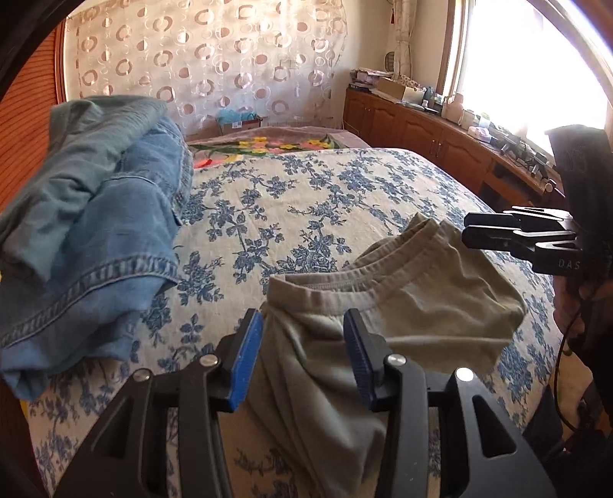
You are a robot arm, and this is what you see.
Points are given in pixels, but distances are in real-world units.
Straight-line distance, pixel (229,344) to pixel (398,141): 185 cm.
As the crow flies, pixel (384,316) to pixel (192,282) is 15 cm.
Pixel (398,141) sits 153 cm from the camera.
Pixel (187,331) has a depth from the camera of 15 cm.
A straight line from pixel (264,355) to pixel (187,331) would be 7 cm long.
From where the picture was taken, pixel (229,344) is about 9 cm away.
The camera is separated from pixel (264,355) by 13 cm.
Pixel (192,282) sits 18 cm from the camera.
